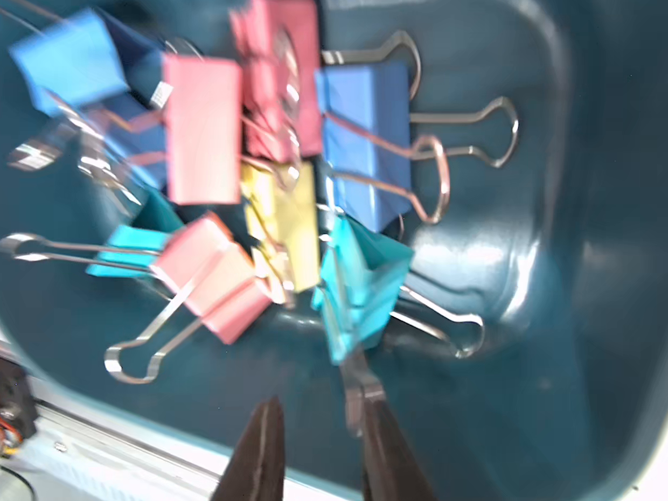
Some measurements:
Is it an upward or downward move in the gripper's image to point at the dark teal storage box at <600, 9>? -> up
What distance is the pink clip at <277, 22> from the robot's fingertips? -> 4.8 in
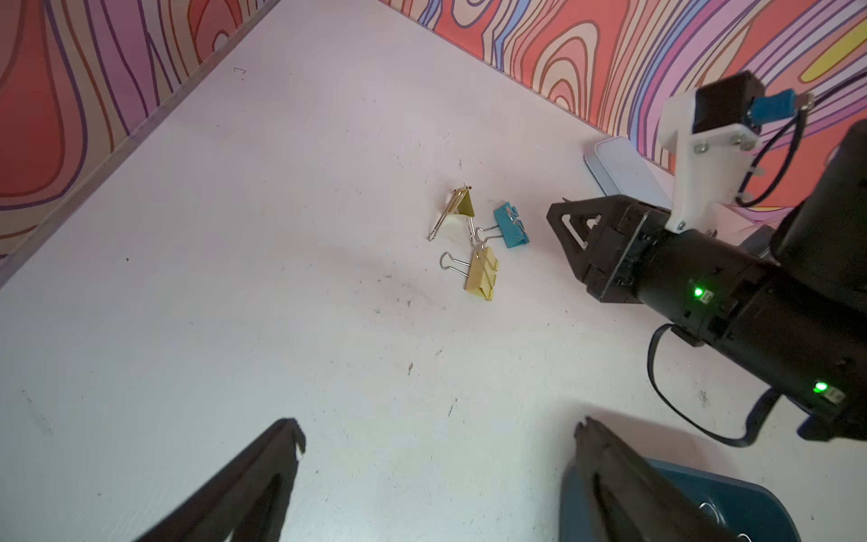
What distance is the teal binder clip from the robot's fingertips? -> 13.0 in
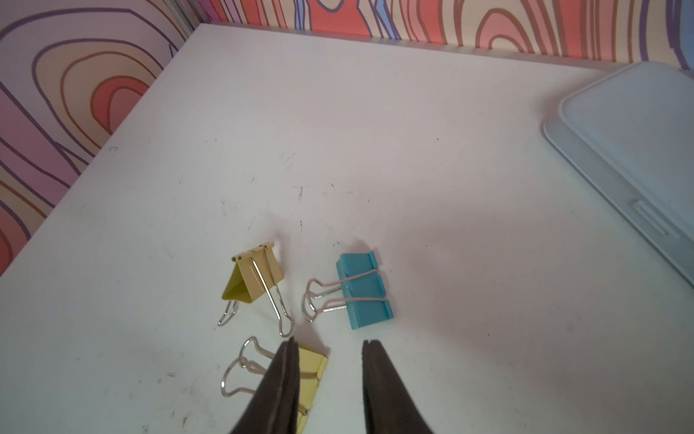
What distance is the teal binder clip from the robot's fingertips? -> 3.7 in
